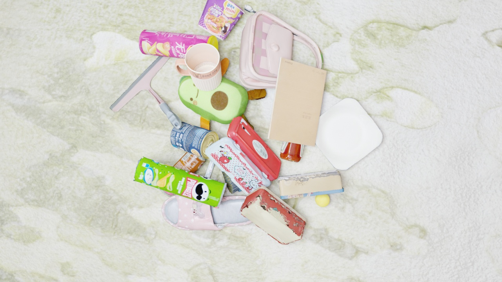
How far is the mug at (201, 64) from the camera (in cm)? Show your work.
Edge pixels: (201, 43), (201, 90)
Actual size across the line of sight ≈ 12.0 cm
Size in pixels = 90 − 43 = 47 px
Focal length ≈ 360 px
Depth = focal length × actual size ÷ size in pixels = 360 × 12.0 ÷ 47 = 91.9 cm
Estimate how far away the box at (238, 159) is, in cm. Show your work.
Edge pixels: (221, 138), (269, 185)
Actual size across the line of sight ≈ 17.9 cm
Size in pixels = √((269 − 221)² + (185 − 138)²) = 67 px
Depth = focal length × actual size ÷ size in pixels = 360 × 17.9 ÷ 67 = 96.2 cm
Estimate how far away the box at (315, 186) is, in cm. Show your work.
Edge pixels: (279, 187), (341, 180)
Actual size across the line of sight ≈ 16.9 cm
Size in pixels = √((341 − 279)² + (187 − 180)²) = 62 px
Depth = focal length × actual size ÷ size in pixels = 360 × 16.9 ÷ 62 = 98.1 cm
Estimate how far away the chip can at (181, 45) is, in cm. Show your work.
Edge pixels: (138, 41), (217, 48)
Actual size across the line of sight ≈ 21.9 cm
Size in pixels = √((217 − 138)² + (48 − 41)²) = 79 px
Depth = focal length × actual size ÷ size in pixels = 360 × 21.9 ÷ 79 = 99.8 cm
